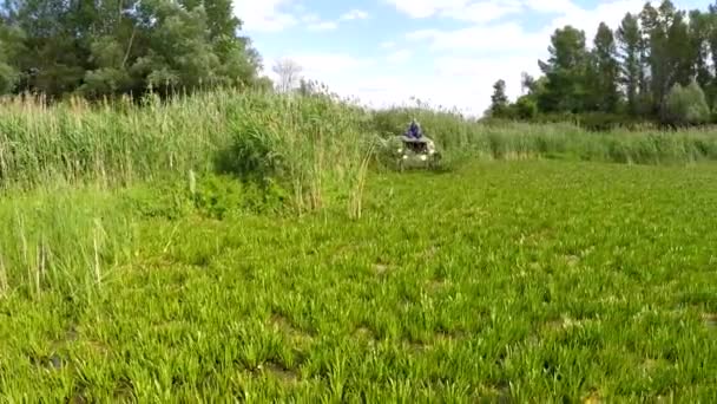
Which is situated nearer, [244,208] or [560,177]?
[244,208]

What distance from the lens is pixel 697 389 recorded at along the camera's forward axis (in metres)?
2.58

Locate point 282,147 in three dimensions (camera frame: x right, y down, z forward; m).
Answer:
(-1.22, -0.88, 8.56)

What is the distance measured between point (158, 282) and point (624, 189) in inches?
379

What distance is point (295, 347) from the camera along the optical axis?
313cm

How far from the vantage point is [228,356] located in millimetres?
2994

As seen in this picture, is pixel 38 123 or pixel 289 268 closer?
pixel 289 268

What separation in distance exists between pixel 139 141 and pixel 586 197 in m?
8.10

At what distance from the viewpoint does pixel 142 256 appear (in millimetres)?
5531

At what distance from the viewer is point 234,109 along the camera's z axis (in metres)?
10.9

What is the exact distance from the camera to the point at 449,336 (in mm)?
3355

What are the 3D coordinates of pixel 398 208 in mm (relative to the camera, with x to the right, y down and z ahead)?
(635, 104, 8570)

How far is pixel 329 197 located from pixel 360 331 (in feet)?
17.3

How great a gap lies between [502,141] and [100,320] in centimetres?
2014

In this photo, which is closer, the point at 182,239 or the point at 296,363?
the point at 296,363

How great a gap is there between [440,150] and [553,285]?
42.5 ft

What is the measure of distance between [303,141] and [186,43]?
1089 inches

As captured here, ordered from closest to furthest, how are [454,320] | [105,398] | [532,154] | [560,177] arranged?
1. [105,398]
2. [454,320]
3. [560,177]
4. [532,154]

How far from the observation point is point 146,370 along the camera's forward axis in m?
2.83

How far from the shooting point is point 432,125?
19422mm

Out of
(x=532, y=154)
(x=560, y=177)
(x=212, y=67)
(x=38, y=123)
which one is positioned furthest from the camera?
(x=212, y=67)

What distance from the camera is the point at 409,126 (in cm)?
1708

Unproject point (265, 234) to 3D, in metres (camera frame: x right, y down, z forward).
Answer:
(-1.11, 0.39, 6.41)
